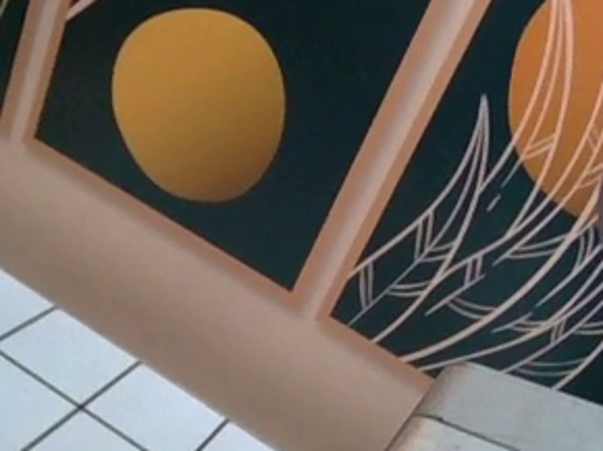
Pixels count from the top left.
Camera distance of the point at (x=48, y=92)?
(A) 0.81 m (B) 1.46 m
(A)
Compute the depth of the point at (x=387, y=373) in camera coordinates.
(A) 0.75 m (B) 0.43 m (C) 0.24 m (D) 1.34 m
(A)
Looking at this photo, what's the depth of the point at (x=285, y=192)?
(A) 0.75 m (B) 0.22 m (C) 0.12 m (D) 0.41 m
(A)
Tell me: the point at (x=410, y=134) or the point at (x=215, y=327), which is nearer the camera?
(A) the point at (x=410, y=134) (B) the point at (x=215, y=327)
(A)
From where this photo was taken, how far away is the point at (x=429, y=210)?
(A) 0.42 m (B) 0.70 m (C) 0.26 m (D) 1.16 m
(B)
